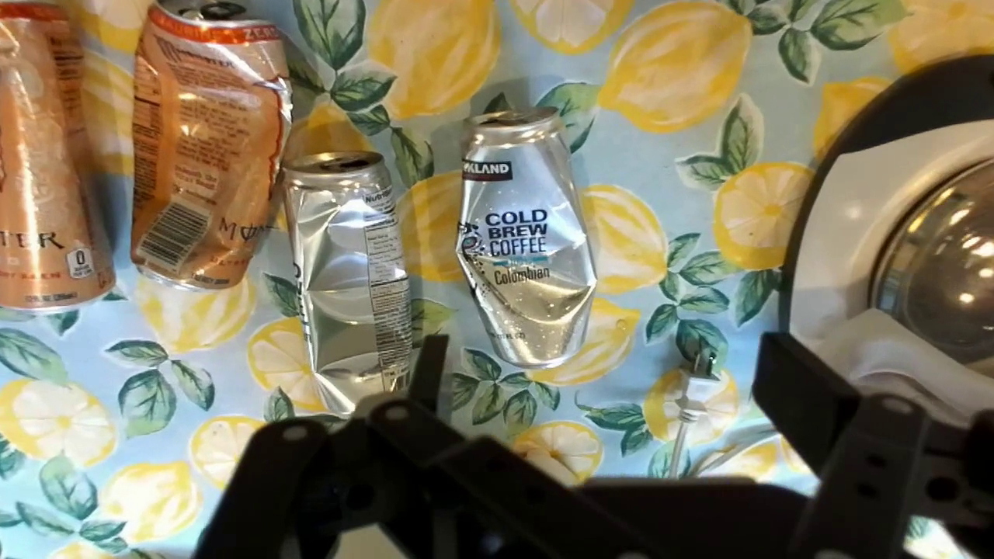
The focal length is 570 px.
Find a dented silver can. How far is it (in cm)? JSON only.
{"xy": [528, 241], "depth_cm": 32.2}
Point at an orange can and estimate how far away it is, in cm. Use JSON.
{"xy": [210, 147], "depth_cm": 30.8}
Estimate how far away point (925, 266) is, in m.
0.33
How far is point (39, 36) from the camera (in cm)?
26.9
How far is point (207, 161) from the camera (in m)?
0.31
